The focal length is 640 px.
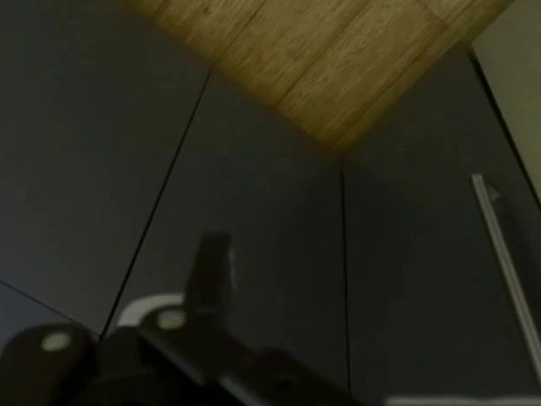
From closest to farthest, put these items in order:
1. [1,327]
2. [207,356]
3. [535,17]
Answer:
[207,356], [1,327], [535,17]

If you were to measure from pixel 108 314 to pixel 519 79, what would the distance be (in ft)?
1.98

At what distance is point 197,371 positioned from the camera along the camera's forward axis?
10.0 centimetres

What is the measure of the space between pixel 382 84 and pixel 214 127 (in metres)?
0.37

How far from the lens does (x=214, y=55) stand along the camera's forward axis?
117.9cm

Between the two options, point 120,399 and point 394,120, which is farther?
point 394,120

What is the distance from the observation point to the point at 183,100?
0.98 m

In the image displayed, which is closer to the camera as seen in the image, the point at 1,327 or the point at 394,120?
the point at 1,327

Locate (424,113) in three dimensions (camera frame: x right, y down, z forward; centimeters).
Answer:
(25.1, -14.5, 103.3)

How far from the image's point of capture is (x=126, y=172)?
0.75 meters

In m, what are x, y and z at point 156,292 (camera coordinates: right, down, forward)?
(-0.112, 0.088, 0.637)

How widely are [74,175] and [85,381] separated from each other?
24.09 inches

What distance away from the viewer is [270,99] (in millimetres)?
1218

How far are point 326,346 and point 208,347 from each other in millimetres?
683

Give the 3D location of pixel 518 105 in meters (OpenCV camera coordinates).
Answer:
(0.314, -0.124, 0.800)

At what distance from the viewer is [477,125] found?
85.2cm

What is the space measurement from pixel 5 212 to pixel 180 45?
24.47 inches

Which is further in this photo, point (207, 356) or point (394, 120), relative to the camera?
point (394, 120)

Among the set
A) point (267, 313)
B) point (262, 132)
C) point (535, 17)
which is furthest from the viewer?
point (262, 132)

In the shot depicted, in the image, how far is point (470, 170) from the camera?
2.596 ft

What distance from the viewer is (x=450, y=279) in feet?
2.25

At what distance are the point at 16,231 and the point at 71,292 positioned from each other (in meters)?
0.07

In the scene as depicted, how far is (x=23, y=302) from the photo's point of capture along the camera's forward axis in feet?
1.74
